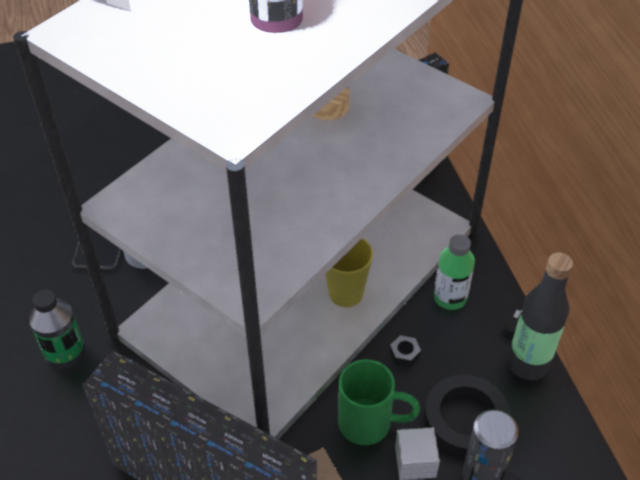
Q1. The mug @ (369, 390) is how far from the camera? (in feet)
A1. 4

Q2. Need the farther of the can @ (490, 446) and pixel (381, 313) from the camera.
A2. pixel (381, 313)

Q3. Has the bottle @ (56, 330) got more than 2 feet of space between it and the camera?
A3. Yes.

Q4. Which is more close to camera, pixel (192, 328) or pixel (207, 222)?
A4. pixel (207, 222)

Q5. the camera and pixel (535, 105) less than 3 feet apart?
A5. No.

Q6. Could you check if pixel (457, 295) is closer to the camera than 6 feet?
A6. Yes.

